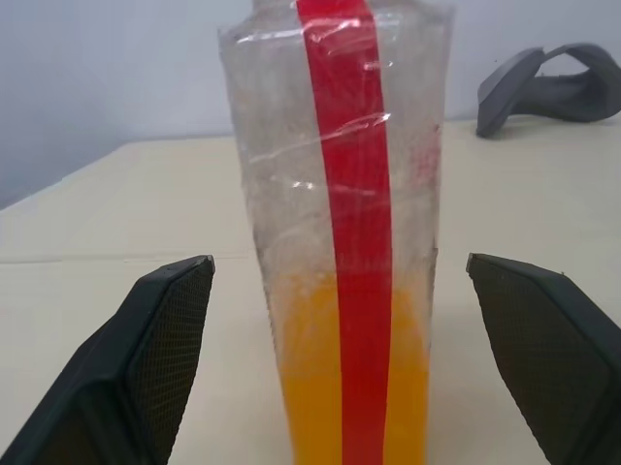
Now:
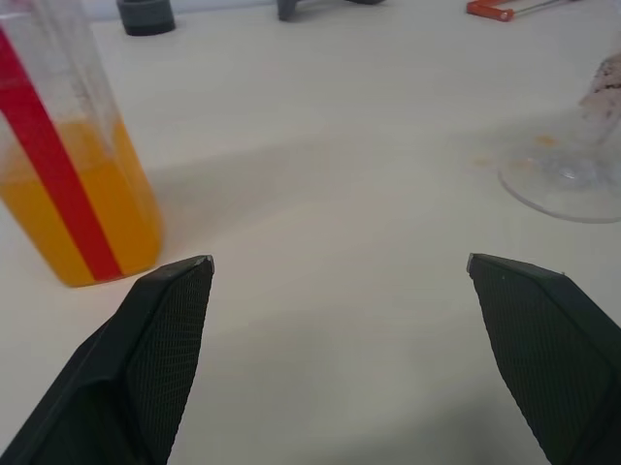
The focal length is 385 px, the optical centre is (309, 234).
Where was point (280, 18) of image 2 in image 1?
[479, 135]
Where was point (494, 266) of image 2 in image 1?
on the gripper
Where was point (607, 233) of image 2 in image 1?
out of view
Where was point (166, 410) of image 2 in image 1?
on the gripper
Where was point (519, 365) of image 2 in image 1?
on the gripper
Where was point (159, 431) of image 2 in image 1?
on the gripper
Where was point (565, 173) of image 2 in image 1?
out of view
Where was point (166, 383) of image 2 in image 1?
on the gripper
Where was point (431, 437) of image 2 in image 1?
out of view
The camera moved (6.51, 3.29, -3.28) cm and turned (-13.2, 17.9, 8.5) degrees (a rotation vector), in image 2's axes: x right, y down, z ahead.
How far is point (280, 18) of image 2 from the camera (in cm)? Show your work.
In image 1: (479, 135)
Lens distortion: small
Corrected for the turn = (479, 135) rotated by (13.2, -17.9, -8.5) degrees = (335, 28)
Shift in x = 335 - 280 = 55 px
Pixels from centre = 335 - 309 = 26 px
Depth = (focal length * move right - pixels from centre * move ahead) / shift = (385 * 6.51 - 26 * (-3.28)) / 55 = (2506.35 - (-85.28)) / 55 = 2591.63 / 55 = 47.1 cm
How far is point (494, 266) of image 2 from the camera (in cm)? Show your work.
In image 1: it moves with the camera, so can't triangulate
Depth by eye ≈ 9.1 cm
